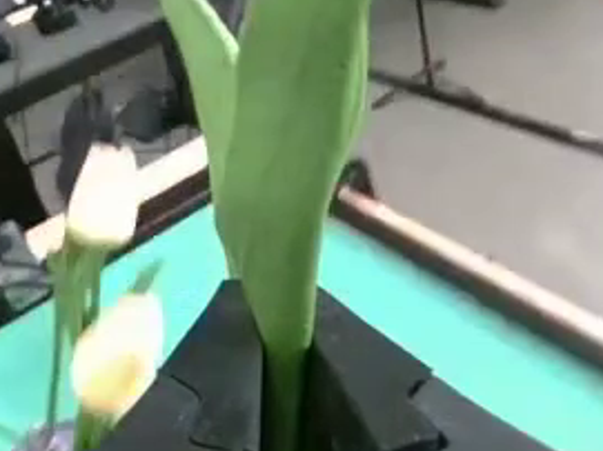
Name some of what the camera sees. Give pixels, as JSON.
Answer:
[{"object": "stem", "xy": [272, 56]}]

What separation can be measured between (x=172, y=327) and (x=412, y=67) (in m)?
2.374

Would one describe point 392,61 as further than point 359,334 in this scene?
Yes

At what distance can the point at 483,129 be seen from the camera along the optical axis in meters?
2.428

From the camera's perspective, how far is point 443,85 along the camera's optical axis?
107.04 inches

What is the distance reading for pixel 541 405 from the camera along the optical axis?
21.70 inches

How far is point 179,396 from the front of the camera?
7.0cm

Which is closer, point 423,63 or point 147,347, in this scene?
point 147,347

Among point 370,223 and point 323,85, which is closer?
point 323,85

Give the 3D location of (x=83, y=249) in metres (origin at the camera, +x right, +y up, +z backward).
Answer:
(-0.104, -0.012, -0.336)

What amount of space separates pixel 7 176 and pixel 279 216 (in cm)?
105.6

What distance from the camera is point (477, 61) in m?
2.807

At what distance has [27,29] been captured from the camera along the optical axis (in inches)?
44.75

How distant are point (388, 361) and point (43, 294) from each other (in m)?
0.749

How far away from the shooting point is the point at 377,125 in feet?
8.516

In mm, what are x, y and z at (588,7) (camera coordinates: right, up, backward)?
(1119, 862, -2944)

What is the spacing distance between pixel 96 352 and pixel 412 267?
0.477 m

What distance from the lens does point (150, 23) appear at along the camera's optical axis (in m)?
1.090
